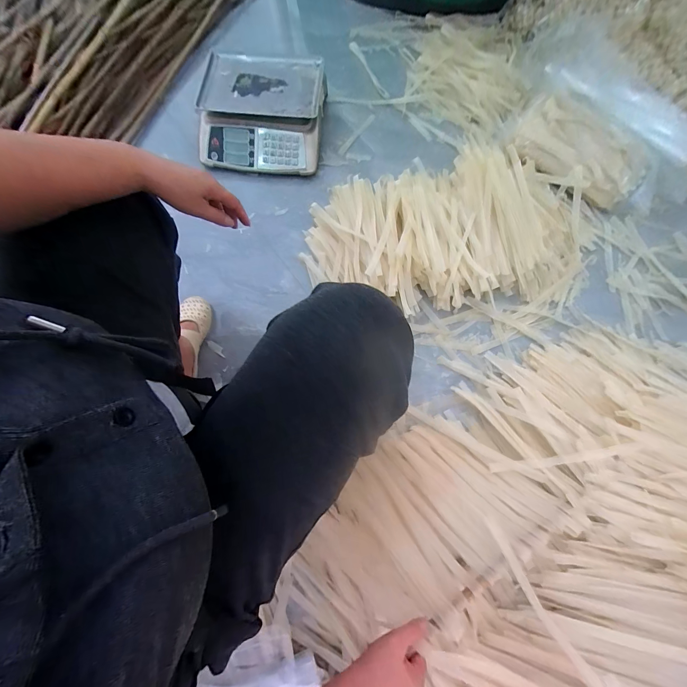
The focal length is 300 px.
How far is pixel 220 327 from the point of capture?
76.5cm

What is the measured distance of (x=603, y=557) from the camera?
0.547 m

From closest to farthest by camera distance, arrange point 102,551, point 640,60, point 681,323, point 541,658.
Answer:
point 102,551
point 541,658
point 681,323
point 640,60

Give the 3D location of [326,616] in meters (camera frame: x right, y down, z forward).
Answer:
(-0.033, 0.541, 0.591)

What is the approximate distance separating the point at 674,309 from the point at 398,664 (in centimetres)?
103.4

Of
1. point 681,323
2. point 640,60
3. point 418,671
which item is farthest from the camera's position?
point 640,60

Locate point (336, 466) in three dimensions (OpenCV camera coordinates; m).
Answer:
(-0.007, 0.113, 0.276)

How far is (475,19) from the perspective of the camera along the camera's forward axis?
1093 mm

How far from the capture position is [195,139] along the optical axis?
3.301 feet

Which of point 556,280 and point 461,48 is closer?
point 556,280

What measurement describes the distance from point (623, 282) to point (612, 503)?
59.3 cm

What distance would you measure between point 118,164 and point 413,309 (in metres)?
0.578

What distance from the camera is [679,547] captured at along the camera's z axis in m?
0.511

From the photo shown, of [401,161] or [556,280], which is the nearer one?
[556,280]

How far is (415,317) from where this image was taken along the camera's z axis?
0.750 m

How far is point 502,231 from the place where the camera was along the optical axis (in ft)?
2.365

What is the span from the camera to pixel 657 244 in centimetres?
84.3

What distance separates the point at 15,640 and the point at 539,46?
136.3cm

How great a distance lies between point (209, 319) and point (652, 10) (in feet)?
4.789

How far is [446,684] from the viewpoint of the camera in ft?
1.648

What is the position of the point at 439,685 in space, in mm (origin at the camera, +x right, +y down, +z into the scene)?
(161, 576, 503)

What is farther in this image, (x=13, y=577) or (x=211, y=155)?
(x=211, y=155)

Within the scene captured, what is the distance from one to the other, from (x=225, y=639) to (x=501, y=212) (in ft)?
2.972
